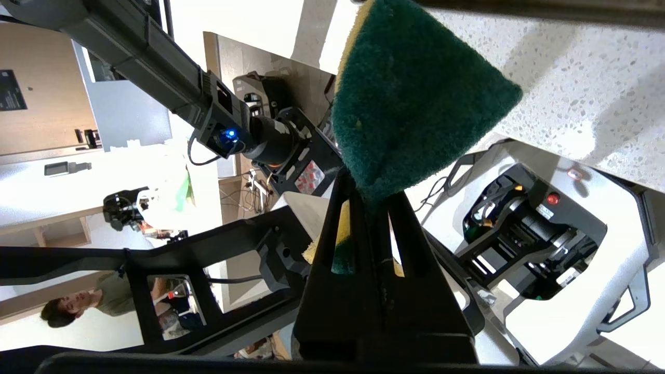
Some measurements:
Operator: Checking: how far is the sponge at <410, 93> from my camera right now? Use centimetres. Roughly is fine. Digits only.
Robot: 10
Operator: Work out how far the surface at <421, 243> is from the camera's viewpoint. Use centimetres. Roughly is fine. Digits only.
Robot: 9
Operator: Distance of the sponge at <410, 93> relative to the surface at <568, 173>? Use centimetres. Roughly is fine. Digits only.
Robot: 91
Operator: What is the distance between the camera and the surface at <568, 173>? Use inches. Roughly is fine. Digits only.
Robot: 32
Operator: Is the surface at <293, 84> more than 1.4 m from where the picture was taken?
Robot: yes
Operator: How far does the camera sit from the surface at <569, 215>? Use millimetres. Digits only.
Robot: 835
